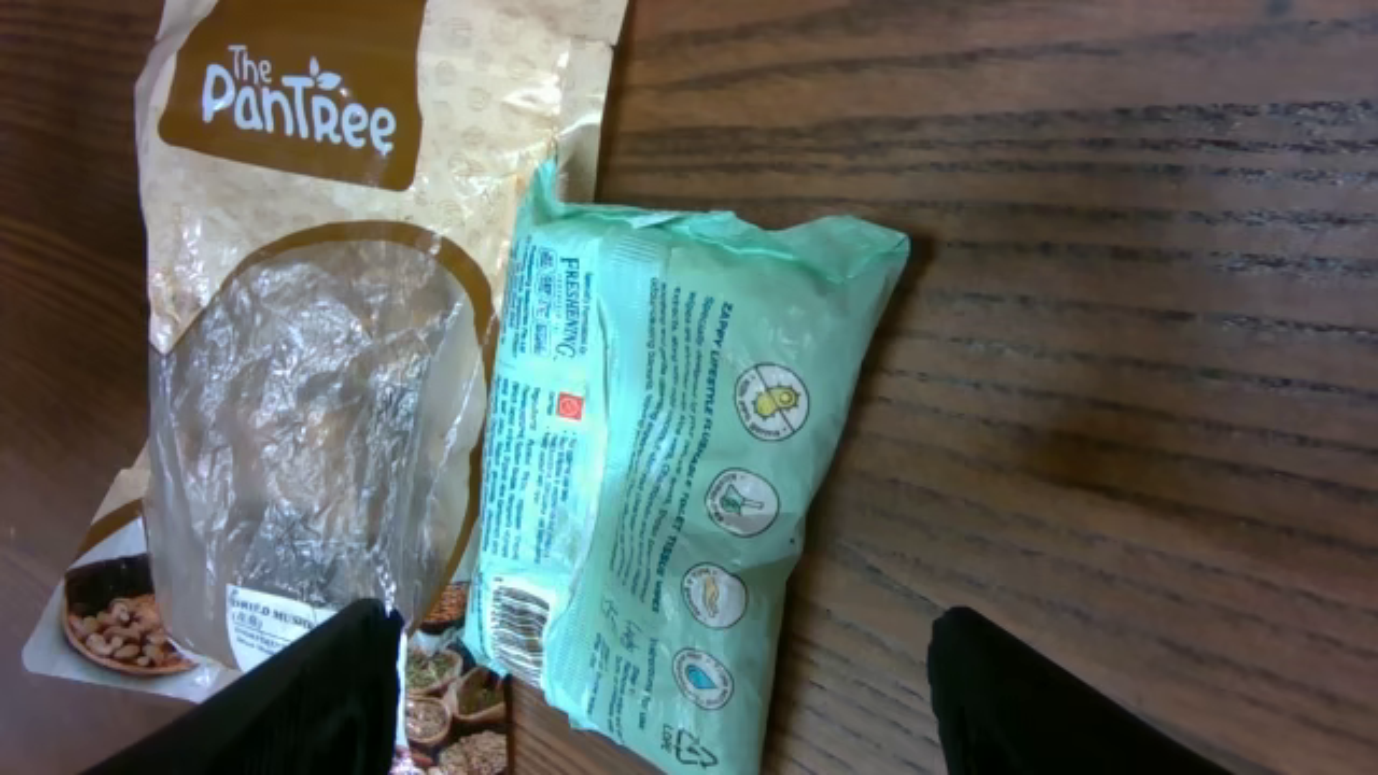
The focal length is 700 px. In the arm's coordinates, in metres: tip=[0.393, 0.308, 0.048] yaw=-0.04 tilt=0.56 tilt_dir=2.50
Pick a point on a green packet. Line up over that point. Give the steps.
Green packet: pixel (692, 319)
Where the gripper would land: (763, 565)
Gap right in the image ≈ -0.012 m
Gap up in the image ≈ 0.043 m
Image right, in the arm's axes = (cos(yaw), sin(yaw)) = (cos(-0.04), sin(-0.04)) = (0.999, -0.040)
Image up, in the arm's axes = (-sin(yaw), cos(yaw)) = (0.040, 0.999)
Move = gap right × image right + gap up × image up = -0.012 × (0.999, -0.040) + 0.043 × (0.040, 0.999) = (-0.010, 0.043) m
Goal = tip + move = (0.393, 0.308) + (-0.010, 0.043) = (0.383, 0.351) m
Distance to move = √((-0.010)² + 0.043²) = 0.044 m
Already lined up (within 0.02 m)? 0.044 ≥ 0.02, so no
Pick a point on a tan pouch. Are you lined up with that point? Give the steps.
Tan pouch: pixel (356, 119)
Where the gripper would land: (763, 565)
Gap right in the image ≈ -0.104 m
Gap up in the image ≈ 0.088 m
Image right, in the arm's axes = (cos(yaw), sin(yaw)) = (cos(-0.04), sin(-0.04)) = (0.999, -0.040)
Image up, in the arm's axes = (-sin(yaw), cos(yaw)) = (0.040, 0.999)
Move = gap right × image right + gap up × image up = -0.104 × (0.999, -0.040) + 0.088 × (0.040, 0.999) = (-0.100, 0.092) m
Goal = tip + move = (0.393, 0.308) + (-0.100, 0.092) = (0.293, 0.400) m
Distance to move = √((-0.100)² + 0.092²) = 0.136 m
Lined up (within 0.02 m)? 0.136 ≥ 0.02, so no
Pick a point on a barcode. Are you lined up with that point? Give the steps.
Barcode: pixel (519, 612)
Where the gripper would land: (763, 565)
Gap right in the image ≈ -0.060 m
Gap up in the image ≈ -0.024 m
Image right, in the arm's axes = (cos(yaw), sin(yaw)) = (cos(-0.04), sin(-0.04)) = (0.999, -0.040)
Image up, in the arm's axes = (-sin(yaw), cos(yaw)) = (0.040, 0.999)
Move = gap right × image right + gap up × image up = -0.060 × (0.999, -0.040) + (-0.024) × (0.040, 0.999) = (-0.061, -0.022) m
Goal = tip + move = (0.393, 0.308) + (-0.061, -0.022) = (0.332, 0.286) m
Distance to move = √((-0.061)² + (-0.022)²) = 0.065 m
Lined up (within 0.02 m)? 0.065 ≥ 0.02, so no
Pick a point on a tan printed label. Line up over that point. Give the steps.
Tan printed label: pixel (293, 82)
Where the gripper would land: (763, 565)
Gap right in the image ≈ -0.119 m
Gap up in the image ≈ 0.097 m
Image right, in the arm's axes = (cos(yaw), sin(yaw)) = (cos(-0.04), sin(-0.04)) = (0.999, -0.040)
Image up, in the arm's axes = (-sin(yaw), cos(yaw)) = (0.040, 0.999)
Move = gap right × image right + gap up × image up = -0.119 × (0.999, -0.040) + 0.097 × (0.040, 0.999) = (-0.115, 0.102) m
Goal = tip + move = (0.393, 0.308) + (-0.115, 0.102) = (0.278, 0.410) m
Distance to move = √((-0.115)² + 0.102²) = 0.154 m
Already lined up (within 0.02 m)? 0.154 ≥ 0.02, so no
